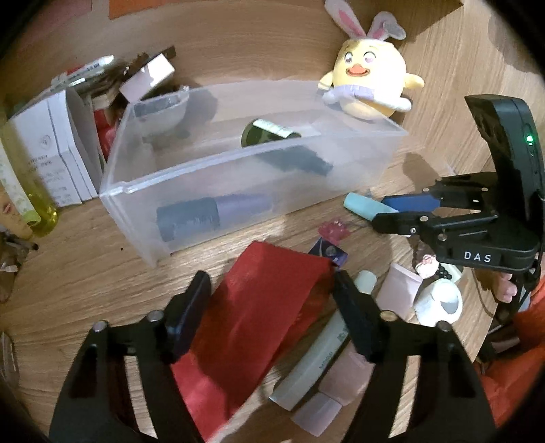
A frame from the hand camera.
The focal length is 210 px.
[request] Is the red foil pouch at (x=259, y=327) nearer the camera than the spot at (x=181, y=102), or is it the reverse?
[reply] The red foil pouch at (x=259, y=327)
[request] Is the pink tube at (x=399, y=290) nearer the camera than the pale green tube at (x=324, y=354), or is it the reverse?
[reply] The pale green tube
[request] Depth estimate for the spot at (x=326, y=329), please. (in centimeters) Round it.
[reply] Approx. 11 cm
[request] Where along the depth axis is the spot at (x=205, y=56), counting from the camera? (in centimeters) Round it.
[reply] Approx. 25 cm
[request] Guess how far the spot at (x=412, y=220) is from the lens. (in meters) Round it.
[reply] Approx. 0.13 m
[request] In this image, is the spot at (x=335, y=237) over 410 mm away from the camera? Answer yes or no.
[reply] No
